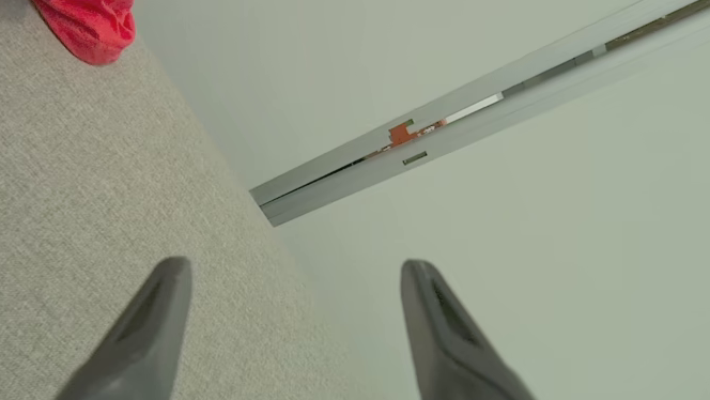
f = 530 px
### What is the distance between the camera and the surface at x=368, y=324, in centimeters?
89.2 cm

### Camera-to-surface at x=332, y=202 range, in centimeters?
79.0 cm

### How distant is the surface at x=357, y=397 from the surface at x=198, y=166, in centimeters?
28.3 cm

